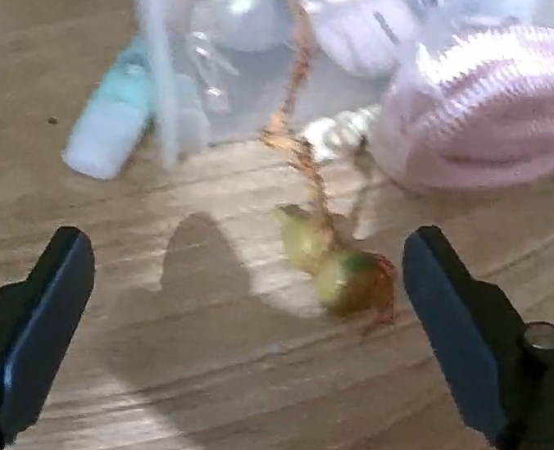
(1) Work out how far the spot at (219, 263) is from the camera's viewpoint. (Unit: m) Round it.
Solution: 0.16
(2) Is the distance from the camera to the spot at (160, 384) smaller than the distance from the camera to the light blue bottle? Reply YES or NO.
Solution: YES
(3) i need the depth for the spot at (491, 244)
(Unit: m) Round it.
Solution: 0.17
